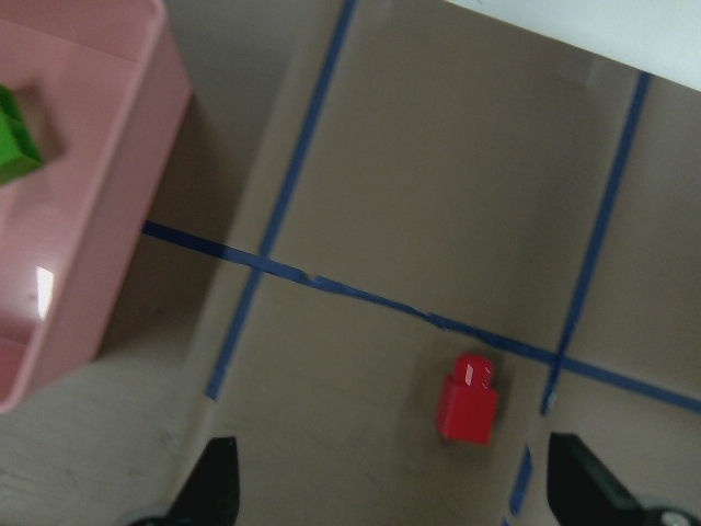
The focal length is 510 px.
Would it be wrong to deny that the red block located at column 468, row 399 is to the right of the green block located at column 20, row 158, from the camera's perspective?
Yes
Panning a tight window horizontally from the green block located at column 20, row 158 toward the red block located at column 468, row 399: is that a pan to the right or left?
Right
